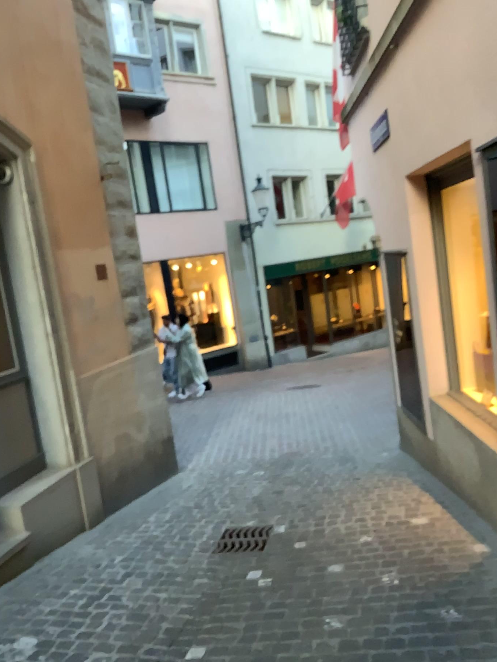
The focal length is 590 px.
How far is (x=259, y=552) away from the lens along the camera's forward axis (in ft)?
12.6

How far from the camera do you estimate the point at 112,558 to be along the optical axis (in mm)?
3923

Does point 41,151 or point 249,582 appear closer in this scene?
point 249,582

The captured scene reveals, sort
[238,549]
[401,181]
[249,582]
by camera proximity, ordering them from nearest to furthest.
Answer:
[249,582] < [238,549] < [401,181]

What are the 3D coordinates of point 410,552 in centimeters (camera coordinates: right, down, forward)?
(94, 129, 342)

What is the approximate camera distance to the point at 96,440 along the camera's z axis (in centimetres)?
490

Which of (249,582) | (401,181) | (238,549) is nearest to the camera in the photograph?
(249,582)

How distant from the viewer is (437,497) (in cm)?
431

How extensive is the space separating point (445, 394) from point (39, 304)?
10.5 feet

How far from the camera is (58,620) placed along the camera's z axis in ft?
10.1

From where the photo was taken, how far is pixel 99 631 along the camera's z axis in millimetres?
2952

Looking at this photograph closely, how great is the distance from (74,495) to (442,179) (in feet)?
11.8

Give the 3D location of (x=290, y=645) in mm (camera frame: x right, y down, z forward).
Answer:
(186, 1405, 2632)

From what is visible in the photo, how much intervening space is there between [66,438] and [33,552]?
35.4 inches

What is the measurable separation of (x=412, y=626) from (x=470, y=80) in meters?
2.59

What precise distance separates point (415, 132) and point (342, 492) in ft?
9.17

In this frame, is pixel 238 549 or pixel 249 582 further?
pixel 238 549

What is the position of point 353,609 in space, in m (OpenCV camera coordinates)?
(0.51, 1.35, 2.85)

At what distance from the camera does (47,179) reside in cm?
464

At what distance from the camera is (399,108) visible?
430 centimetres

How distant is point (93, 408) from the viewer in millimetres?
4924

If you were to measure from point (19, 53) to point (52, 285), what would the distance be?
1.74m
